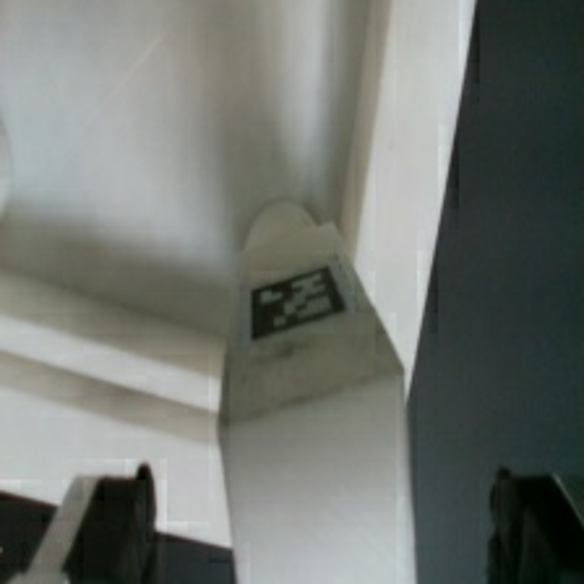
the point at x=14, y=58 distance to camera	137 mm.
straight-line distance the point at x=191, y=454 to the leg at x=308, y=366	76 mm.
